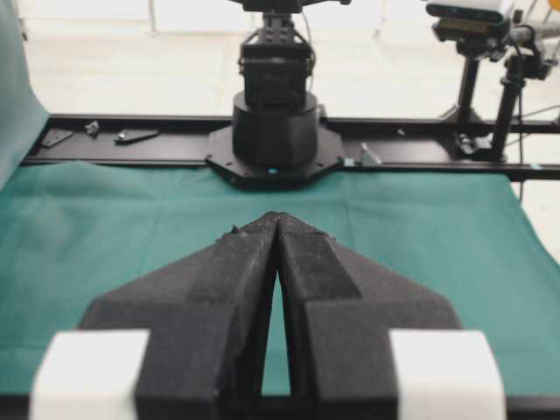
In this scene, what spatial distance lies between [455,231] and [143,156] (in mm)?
391

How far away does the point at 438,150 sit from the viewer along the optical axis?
0.784m

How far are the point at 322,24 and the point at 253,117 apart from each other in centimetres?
290.7

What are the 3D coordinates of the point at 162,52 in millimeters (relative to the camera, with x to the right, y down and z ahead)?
(-593, -851, 3063)

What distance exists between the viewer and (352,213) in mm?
628

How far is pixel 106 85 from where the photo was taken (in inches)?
104.57

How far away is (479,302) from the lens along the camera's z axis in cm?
52.1

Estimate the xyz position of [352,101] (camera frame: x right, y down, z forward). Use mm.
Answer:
(394, -506, 2672)

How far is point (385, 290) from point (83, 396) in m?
0.037

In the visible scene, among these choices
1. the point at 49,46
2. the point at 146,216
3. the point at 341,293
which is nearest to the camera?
the point at 341,293

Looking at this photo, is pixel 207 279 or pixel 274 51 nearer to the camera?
pixel 207 279

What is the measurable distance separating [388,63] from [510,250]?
103.25 inches

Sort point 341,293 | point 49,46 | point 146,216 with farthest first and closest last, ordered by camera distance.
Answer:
point 49,46, point 146,216, point 341,293

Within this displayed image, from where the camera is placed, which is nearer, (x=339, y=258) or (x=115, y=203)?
(x=339, y=258)

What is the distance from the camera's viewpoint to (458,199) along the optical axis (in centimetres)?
66.6

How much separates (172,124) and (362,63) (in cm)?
241.9

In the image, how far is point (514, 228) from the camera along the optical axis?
0.620 m

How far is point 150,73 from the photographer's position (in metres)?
2.788

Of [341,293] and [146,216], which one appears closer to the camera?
[341,293]

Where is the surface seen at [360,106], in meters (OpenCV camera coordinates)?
(0.425, -0.473, 2.627)

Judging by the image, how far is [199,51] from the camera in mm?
3091

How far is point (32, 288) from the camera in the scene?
497mm

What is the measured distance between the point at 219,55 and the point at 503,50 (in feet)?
8.208
